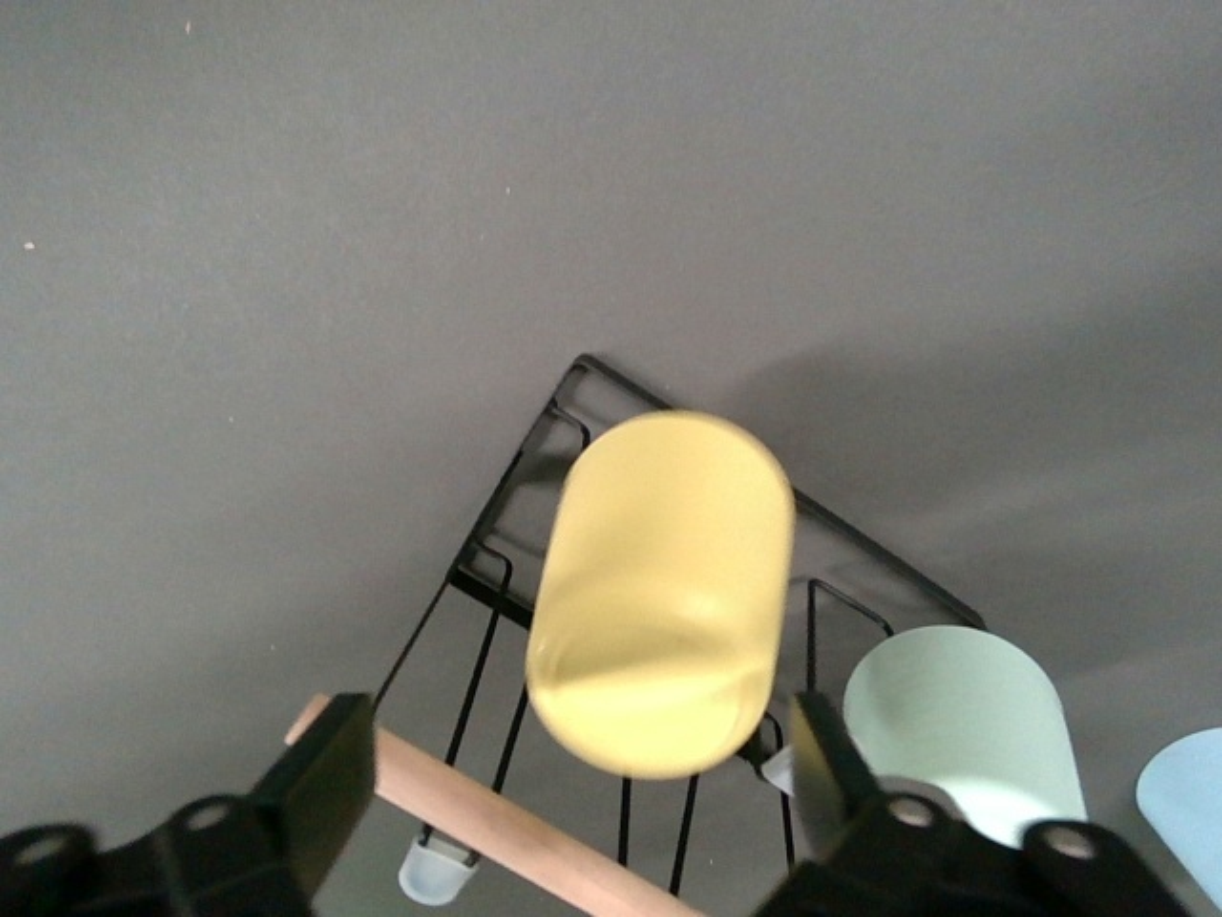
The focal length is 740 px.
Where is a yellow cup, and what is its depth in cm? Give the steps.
Location: (661, 574)
Edge pixels: (631, 776), (692, 412)
Span in pixels = sqrt((692 - 631)**2 + (776 - 412)**2) = 369 px
Physical span ~ 9.9 cm
Distance = focal length * physical span / span in pixels = 740 * 9.9 / 369 = 19.9 cm
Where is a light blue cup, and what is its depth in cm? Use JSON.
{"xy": [1184, 801], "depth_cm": 34.5}
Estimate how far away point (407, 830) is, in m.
0.445
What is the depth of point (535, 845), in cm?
18.8
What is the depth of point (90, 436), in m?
0.363
